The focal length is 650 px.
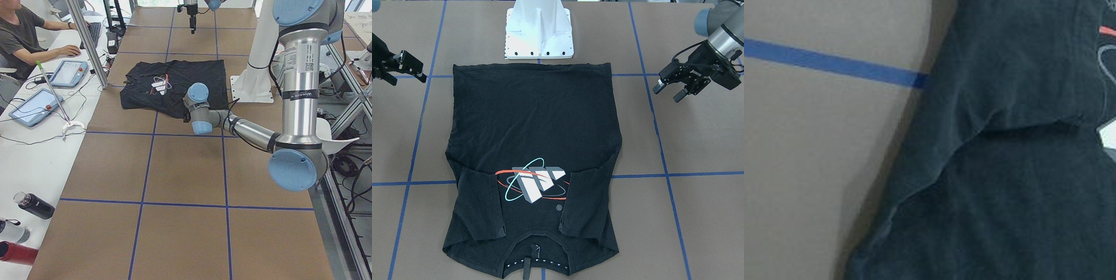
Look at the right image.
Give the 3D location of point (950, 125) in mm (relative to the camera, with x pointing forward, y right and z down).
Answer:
(370, 11, -8)

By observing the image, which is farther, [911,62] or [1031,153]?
[1031,153]

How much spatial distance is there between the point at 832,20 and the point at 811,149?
0.075m

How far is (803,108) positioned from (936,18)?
111 mm

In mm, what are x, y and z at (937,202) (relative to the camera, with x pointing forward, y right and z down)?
(374, 4, 35)

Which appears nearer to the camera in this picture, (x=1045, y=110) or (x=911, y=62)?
(x=911, y=62)

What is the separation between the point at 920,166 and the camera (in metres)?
0.352

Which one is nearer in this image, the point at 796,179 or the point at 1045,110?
the point at 796,179

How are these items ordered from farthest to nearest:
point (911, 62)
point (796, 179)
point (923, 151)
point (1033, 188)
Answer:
point (1033, 188) → point (911, 62) → point (923, 151) → point (796, 179)

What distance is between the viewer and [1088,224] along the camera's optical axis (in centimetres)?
43.7

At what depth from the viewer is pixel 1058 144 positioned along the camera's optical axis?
1.421ft

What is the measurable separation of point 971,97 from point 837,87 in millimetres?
81

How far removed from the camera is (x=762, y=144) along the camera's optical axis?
0.325m

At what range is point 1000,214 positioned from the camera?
39.7cm

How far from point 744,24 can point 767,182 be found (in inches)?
3.29

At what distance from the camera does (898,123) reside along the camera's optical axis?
373 millimetres

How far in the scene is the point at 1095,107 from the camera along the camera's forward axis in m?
0.438

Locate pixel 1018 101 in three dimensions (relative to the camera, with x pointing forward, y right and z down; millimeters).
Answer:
(408, 54, -24)

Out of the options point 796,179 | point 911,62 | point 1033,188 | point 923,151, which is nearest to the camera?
point 796,179

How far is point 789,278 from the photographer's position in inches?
12.61

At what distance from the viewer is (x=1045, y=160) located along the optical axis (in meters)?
0.425

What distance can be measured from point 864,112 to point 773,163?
62mm

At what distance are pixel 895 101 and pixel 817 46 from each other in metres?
0.056
